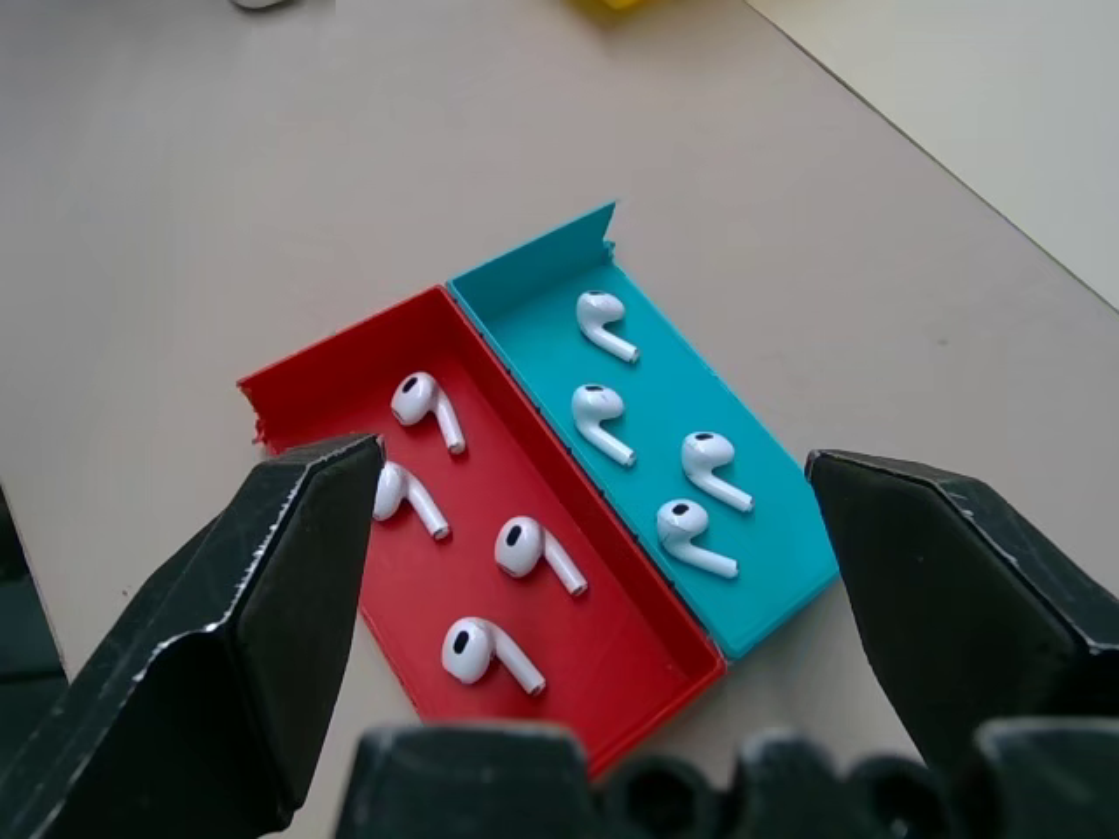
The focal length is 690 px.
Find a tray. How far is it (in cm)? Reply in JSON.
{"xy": [623, 656], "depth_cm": 20.3}
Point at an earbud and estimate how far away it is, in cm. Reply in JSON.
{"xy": [472, 642], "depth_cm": 19.4}
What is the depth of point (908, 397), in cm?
25.2
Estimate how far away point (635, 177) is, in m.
0.300
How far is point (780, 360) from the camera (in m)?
0.257
